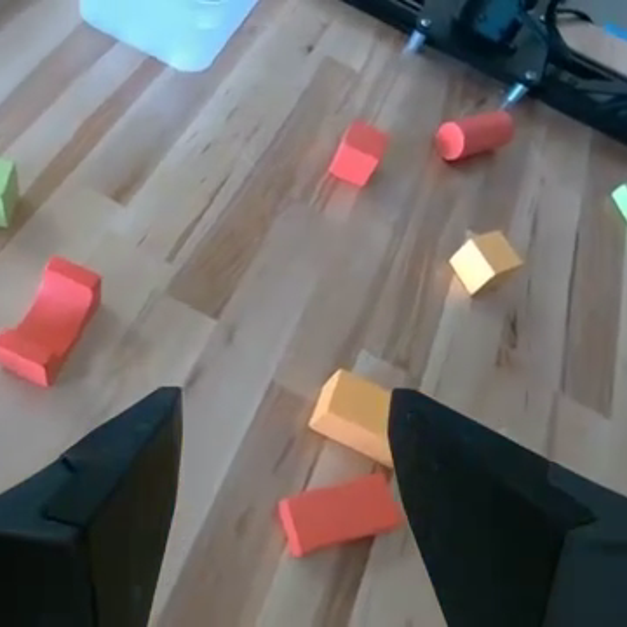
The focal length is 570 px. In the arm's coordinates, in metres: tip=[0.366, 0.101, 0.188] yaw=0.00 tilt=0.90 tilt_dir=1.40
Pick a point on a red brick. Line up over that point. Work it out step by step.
Red brick: pixel (342, 511)
Where the gripper would land: (182, 558)
Offset right in the image ≈ 0.081 m
Offset up in the image ≈ 0.024 m
Image right, in the arm's axes = (cos(yaw), sin(yaw)) = (cos(0.00), sin(0.00)) = (1.000, 0.000)
Image up, in the arm's axes = (-sin(yaw), cos(yaw)) = (0.000, 1.000)
Move = offset right · image right + offset up · image up = 0.081 · (1.000, 0.000) + 0.024 · (0.000, 1.000) = (0.081, 0.024) m
New position = tip + move = (0.366, 0.101) + (0.081, 0.024) = (0.447, 0.125) m
Distance to move = √(0.081² + 0.024²) = 0.084 m
Lined up before the move (within 0.02 m)? 0.084 ≥ 0.02, so no
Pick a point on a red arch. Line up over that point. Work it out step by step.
Red arch: pixel (49, 319)
Where the gripper would land: (182, 558)
Offset right in the image ≈ -0.082 m
Offset up in the image ≈ 0.117 m
Image right, in the arm's axes = (cos(yaw), sin(yaw)) = (cos(0.00), sin(0.00)) = (1.000, 0.000)
Image up, in the arm's axes = (-sin(yaw), cos(yaw)) = (0.000, 1.000)
Move = offset right · image right + offset up · image up = -0.082 · (1.000, 0.000) + 0.117 · (0.000, 1.000) = (-0.082, 0.117) m
New position = tip + move = (0.366, 0.101) + (-0.082, 0.117) = (0.284, 0.218) m
Distance to move = √((-0.082)² + 0.117²) = 0.143 m
Lined up before the move (within 0.02 m)? 0.143 ≥ 0.02, so no
